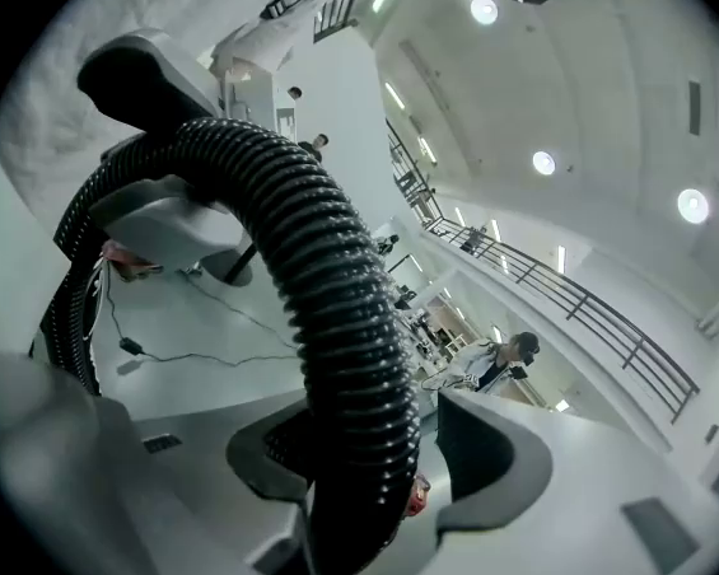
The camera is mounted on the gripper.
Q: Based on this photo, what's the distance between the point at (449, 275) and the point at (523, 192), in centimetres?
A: about 351.1 centimetres
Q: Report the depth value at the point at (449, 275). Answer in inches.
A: about 186.3 inches
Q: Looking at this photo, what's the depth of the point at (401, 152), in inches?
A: about 215.6 inches
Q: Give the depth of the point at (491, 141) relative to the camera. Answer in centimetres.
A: about 401.0 centimetres
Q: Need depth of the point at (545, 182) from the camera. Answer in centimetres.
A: about 327.0 centimetres
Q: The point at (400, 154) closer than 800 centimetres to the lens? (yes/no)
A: yes
